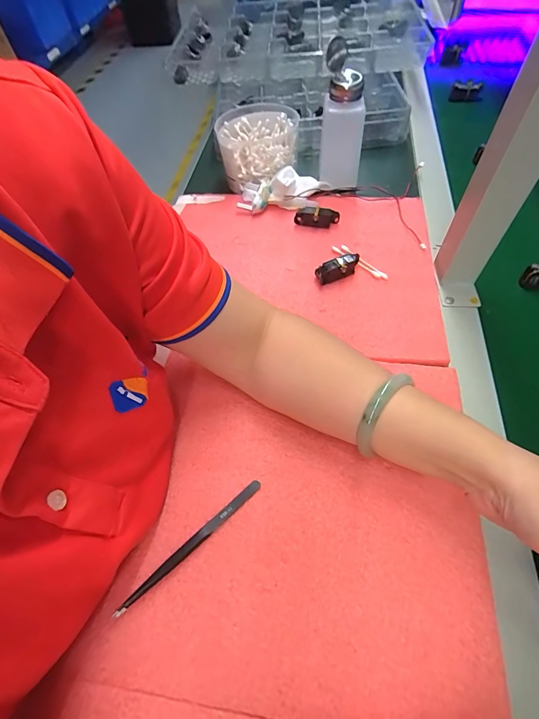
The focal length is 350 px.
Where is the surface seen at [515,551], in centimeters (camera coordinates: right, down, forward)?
(17.8, 13.9, 25.6)

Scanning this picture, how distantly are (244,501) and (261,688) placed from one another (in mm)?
115

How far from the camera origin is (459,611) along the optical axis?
24.0cm

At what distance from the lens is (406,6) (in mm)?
666

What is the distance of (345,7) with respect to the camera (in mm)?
685

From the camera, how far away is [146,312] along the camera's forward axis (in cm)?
24.4

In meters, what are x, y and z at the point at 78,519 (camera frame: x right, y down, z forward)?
(-0.119, 0.099, 0.219)

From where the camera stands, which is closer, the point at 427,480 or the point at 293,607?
the point at 293,607

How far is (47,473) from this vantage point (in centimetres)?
20.7

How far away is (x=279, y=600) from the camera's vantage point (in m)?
0.253

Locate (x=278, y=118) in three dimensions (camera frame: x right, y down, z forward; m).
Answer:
(0.013, -0.343, 0.501)

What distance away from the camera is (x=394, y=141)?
22.00 inches

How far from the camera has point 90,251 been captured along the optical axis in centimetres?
19.9

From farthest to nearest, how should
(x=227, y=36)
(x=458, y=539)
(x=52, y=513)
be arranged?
1. (x=227, y=36)
2. (x=458, y=539)
3. (x=52, y=513)

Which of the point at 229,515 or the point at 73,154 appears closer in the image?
the point at 73,154

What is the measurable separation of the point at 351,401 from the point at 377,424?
2.6cm

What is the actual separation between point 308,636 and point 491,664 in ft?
0.380

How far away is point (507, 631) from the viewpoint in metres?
0.238

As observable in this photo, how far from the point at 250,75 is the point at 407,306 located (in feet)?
1.771

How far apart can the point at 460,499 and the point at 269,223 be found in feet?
1.263

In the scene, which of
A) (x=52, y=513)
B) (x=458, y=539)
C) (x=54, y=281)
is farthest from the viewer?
(x=458, y=539)

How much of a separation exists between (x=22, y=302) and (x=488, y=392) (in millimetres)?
383

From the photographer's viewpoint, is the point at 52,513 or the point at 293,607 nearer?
the point at 52,513
